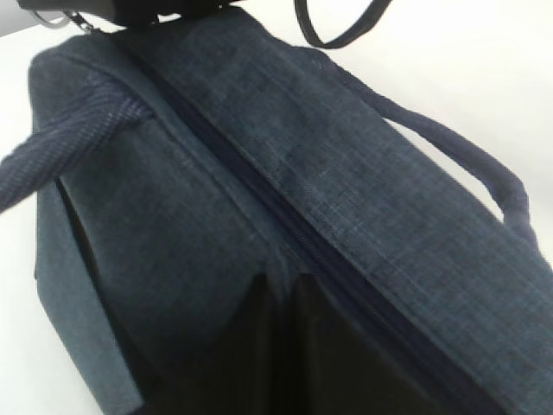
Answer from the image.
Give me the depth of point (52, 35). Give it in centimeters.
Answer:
About 41.8 centimeters
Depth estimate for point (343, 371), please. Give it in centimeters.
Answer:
About 7.3 centimeters
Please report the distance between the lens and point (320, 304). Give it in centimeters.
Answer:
About 9.8 centimeters
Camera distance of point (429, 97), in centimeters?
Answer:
About 42.1 centimeters
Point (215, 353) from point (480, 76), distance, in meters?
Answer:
About 0.450 meters
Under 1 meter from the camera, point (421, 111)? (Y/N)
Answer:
Y
